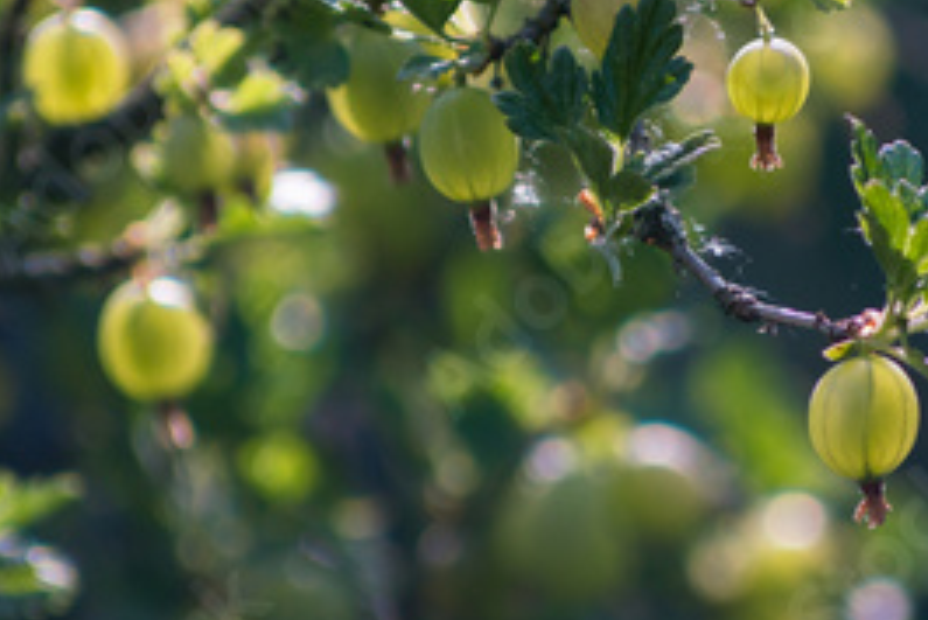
the brown stem located at 730,292–the point at 562,82 distance: 35 mm
the point at 47,229–the unripe gooseberry located at 863,425 distance: 181 mm
the point at 85,124–the point at 478,141 distance: 121 mm
the unripe gooseberry located at 863,425 z distance from camera: 308 mm
camera depth of the point at 47,229: 427 mm
the brown stem located at 730,292-to-point at 85,124 depth gap: 112 mm
